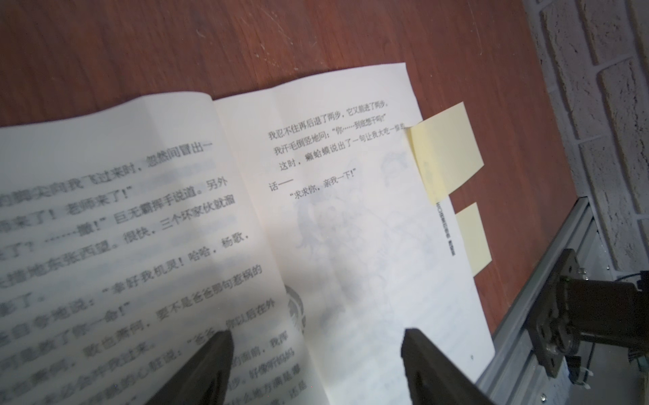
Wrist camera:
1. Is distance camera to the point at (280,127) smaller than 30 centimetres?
Yes.
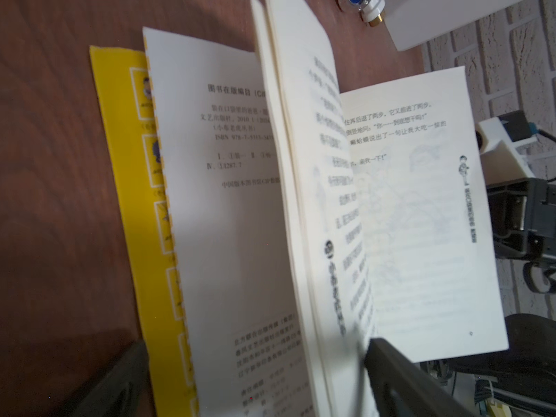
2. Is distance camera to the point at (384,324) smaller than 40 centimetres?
Yes.
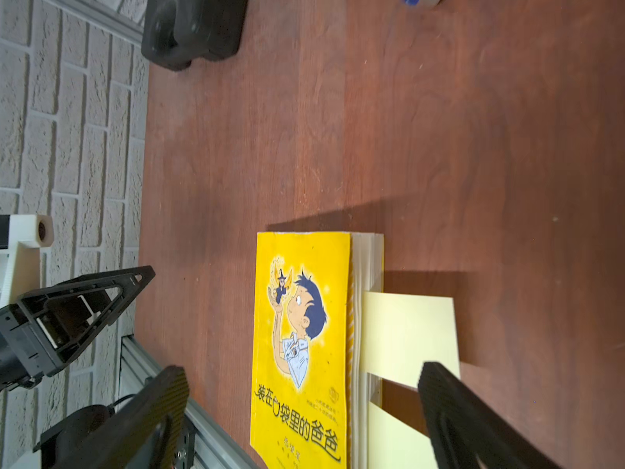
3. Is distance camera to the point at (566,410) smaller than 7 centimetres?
No.
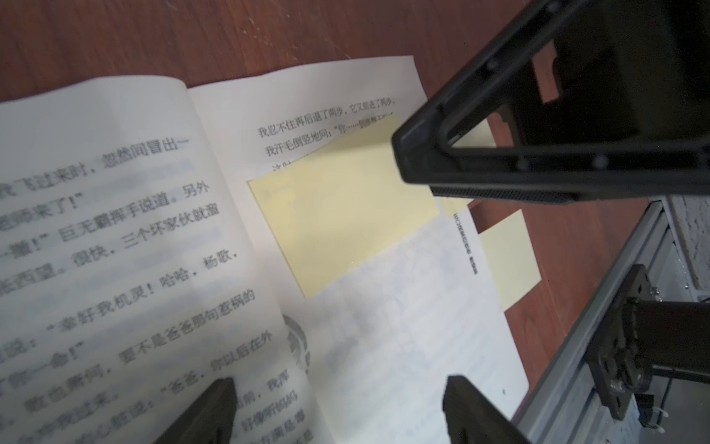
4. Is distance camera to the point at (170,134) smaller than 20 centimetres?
Yes.
